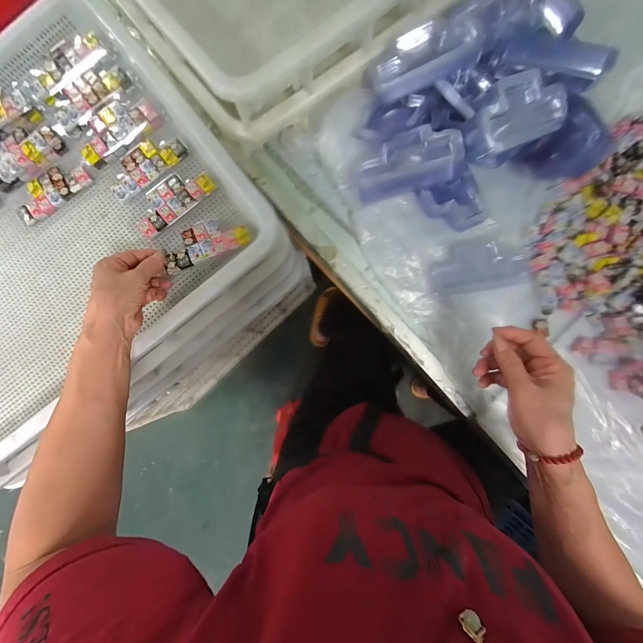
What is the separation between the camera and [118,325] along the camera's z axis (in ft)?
0.990

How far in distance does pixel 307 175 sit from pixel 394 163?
0.136 meters

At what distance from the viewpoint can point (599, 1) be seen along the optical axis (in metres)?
0.397

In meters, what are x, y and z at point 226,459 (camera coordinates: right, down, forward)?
(-0.369, 0.533, 1.096)

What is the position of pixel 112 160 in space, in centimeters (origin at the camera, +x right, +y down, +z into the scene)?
(-30.3, -23.2, 41.0)

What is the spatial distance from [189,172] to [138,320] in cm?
22.5

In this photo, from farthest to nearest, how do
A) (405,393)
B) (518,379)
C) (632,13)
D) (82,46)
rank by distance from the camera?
1. (405,393)
2. (82,46)
3. (632,13)
4. (518,379)

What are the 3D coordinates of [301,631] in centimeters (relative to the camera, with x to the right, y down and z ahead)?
(-1.1, 17.3, 15.8)

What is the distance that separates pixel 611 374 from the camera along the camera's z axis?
41.5 centimetres

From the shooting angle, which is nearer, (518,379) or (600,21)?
(518,379)

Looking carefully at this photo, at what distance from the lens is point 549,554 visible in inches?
11.61

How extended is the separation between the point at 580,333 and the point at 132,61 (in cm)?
76.0

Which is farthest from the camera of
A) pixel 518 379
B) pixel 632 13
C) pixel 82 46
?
pixel 82 46

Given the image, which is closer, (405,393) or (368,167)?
(368,167)

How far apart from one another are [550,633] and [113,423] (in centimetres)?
38.6

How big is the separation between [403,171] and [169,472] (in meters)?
1.258

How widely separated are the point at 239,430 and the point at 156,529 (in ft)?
1.432

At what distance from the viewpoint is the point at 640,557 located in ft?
1.253

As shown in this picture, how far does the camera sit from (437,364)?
0.409 m

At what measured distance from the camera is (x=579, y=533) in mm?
263

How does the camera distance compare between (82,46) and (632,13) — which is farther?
(82,46)

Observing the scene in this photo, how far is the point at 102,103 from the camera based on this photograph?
408 mm

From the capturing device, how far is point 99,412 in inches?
10.95
